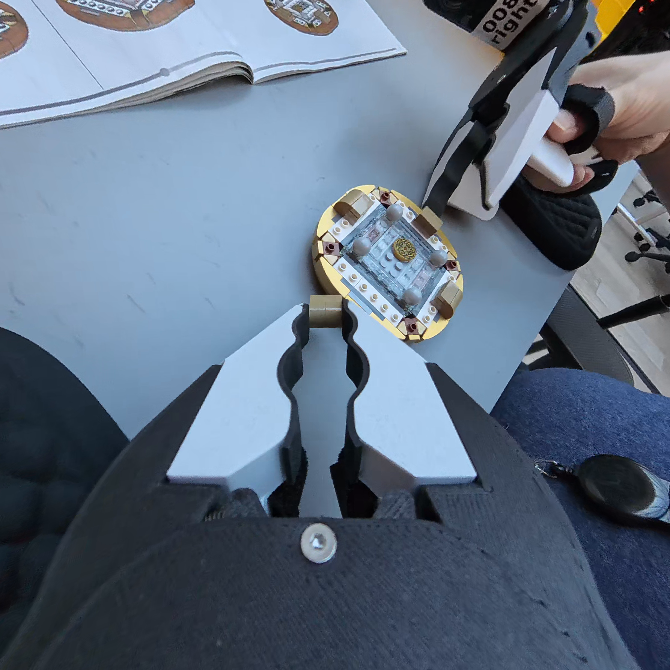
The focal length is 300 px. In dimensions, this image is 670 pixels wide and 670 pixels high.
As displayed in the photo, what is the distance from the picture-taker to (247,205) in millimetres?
172

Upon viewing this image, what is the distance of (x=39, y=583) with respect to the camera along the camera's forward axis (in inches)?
3.27

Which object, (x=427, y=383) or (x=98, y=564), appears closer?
(x=98, y=564)

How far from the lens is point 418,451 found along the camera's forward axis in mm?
70

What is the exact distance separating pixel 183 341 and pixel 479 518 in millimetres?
128

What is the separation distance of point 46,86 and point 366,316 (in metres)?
0.19

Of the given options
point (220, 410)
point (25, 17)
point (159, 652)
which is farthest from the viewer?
point (25, 17)

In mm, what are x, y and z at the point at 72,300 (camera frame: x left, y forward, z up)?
(109, 123, 14)

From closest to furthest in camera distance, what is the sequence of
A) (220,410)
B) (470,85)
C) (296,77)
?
(220,410)
(296,77)
(470,85)

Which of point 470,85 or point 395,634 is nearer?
point 395,634

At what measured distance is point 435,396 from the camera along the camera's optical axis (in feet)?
0.27

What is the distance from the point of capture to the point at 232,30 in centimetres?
20.5

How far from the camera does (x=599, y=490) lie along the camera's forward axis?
6.03 inches

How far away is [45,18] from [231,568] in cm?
25.9

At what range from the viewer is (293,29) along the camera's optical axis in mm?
236

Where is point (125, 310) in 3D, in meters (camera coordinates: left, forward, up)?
(0.092, 0.130, 0.011)

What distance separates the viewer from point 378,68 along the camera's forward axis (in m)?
0.27

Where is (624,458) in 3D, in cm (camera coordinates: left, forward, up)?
(-14.8, 15.9, -6.3)

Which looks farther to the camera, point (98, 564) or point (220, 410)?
point (220, 410)

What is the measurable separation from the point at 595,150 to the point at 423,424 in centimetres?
27.9

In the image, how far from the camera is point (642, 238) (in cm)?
231.7

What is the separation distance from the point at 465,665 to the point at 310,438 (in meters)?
0.11

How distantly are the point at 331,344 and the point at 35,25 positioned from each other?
0.22 m
